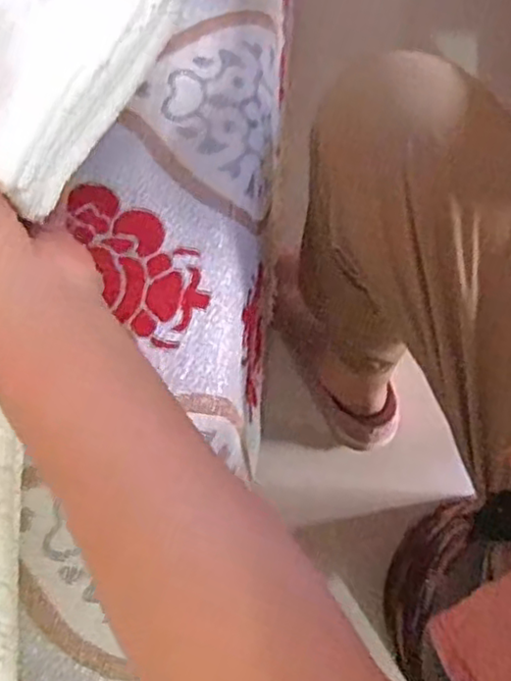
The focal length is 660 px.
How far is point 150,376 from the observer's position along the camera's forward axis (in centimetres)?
28.5

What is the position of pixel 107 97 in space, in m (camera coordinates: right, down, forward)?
(-0.076, -0.125, 0.325)

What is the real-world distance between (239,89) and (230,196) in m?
0.08

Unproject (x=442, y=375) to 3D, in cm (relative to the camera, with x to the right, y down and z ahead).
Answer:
(12.9, 2.1, 47.3)

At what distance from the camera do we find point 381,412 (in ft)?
2.46

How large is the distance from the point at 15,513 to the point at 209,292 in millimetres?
180

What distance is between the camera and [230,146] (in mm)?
459

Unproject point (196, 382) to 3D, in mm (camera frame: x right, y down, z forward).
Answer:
(-39, 25, 431)

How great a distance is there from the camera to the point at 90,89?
0.31 m

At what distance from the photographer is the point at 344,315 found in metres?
0.64

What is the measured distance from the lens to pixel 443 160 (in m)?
0.40

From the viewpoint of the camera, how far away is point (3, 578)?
0.34 m

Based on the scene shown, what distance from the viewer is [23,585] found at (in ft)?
1.28

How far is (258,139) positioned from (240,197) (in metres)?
0.05

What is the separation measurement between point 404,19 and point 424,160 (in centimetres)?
68.3

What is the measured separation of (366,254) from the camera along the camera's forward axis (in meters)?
0.47
